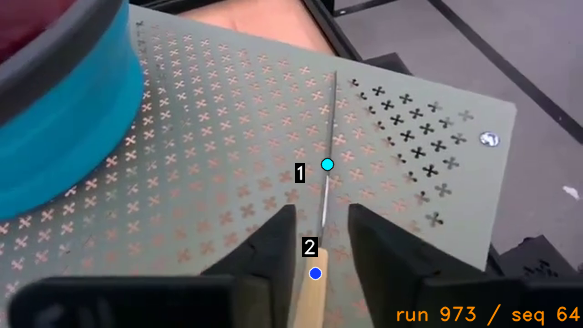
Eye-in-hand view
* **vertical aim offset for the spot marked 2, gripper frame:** Down by 3.1 cm
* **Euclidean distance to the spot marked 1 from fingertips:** 5.1 cm
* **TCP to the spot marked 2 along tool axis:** 0.6 cm
